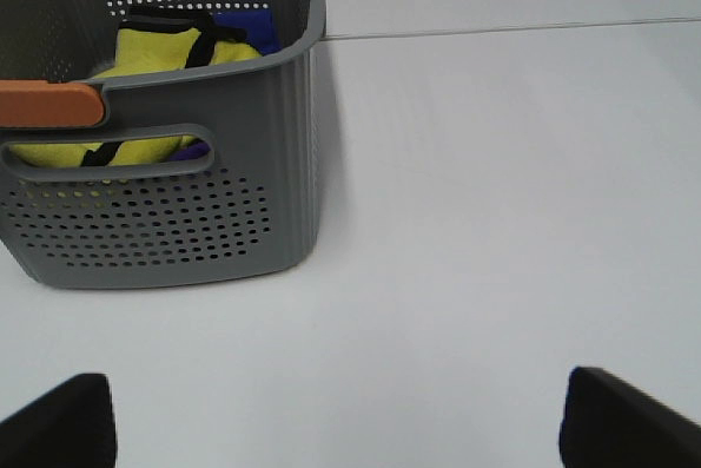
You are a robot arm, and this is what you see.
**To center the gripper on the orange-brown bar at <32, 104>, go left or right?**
Left

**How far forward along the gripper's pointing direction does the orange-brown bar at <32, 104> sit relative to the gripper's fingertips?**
~19.6 centimeters

